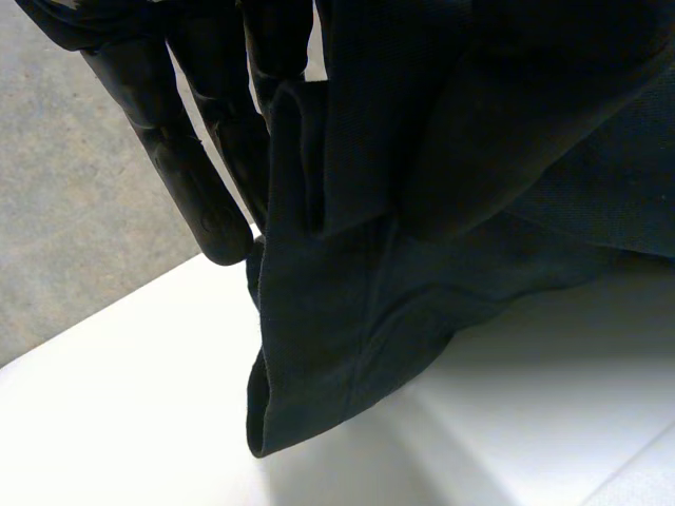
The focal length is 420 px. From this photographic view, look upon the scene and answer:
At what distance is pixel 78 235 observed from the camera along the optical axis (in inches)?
21.63

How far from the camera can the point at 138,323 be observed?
49.5 centimetres

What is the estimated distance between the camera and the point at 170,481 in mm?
263

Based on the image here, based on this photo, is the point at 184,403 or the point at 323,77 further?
the point at 323,77

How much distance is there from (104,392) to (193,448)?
0.163 m

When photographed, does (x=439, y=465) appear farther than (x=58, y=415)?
No

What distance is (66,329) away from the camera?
579mm

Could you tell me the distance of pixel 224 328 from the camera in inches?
15.70

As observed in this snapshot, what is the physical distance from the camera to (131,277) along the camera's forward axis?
593 millimetres

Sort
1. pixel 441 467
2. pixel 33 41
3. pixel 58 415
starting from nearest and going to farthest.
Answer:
pixel 441 467
pixel 58 415
pixel 33 41

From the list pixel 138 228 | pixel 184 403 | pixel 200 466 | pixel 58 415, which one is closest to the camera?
pixel 200 466

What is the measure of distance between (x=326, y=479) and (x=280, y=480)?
2.9 cm

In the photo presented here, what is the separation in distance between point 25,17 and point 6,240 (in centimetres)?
26.5

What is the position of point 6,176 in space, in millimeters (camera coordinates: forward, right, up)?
(500, -404, 98)

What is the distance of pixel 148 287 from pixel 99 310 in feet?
0.259

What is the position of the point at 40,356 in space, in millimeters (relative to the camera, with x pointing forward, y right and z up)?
(532, -386, -130)

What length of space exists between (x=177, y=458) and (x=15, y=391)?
327 millimetres

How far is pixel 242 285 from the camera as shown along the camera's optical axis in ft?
1.518

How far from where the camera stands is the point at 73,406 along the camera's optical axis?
38.9 cm

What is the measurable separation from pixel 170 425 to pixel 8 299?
1.281 ft

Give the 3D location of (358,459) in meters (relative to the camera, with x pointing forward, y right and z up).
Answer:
(0.230, 0.011, -0.113)

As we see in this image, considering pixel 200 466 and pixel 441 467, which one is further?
pixel 200 466

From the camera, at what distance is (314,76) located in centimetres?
60.8
